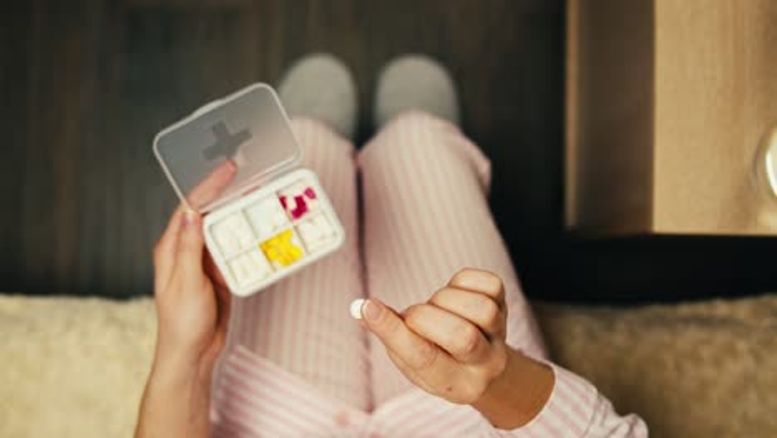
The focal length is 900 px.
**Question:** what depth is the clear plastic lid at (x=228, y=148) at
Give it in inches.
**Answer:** 23 in.

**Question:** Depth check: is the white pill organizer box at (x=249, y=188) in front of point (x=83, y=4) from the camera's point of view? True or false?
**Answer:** True.

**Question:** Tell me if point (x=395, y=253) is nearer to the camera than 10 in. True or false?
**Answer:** False.

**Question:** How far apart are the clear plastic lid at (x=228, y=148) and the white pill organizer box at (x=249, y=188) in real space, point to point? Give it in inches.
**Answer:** 1 in.

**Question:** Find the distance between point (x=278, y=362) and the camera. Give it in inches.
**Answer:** 24 in.

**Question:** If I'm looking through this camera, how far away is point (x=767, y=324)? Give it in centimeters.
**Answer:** 66 cm.

